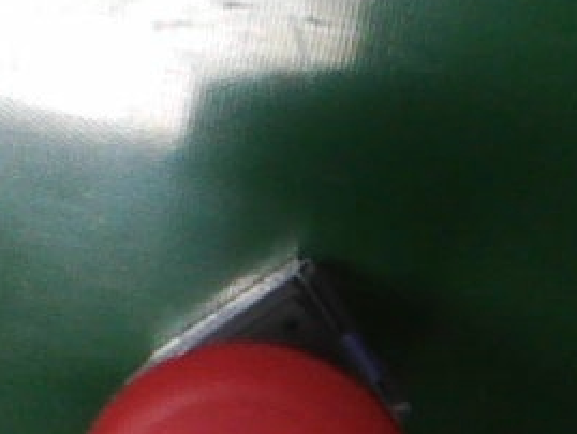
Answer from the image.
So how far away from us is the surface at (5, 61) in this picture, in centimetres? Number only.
17.7
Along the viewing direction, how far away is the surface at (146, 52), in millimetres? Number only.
175
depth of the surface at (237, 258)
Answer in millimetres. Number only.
177
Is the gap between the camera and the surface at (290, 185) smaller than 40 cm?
Yes.
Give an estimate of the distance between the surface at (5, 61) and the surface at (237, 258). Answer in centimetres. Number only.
5.1
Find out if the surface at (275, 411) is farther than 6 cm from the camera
Yes.
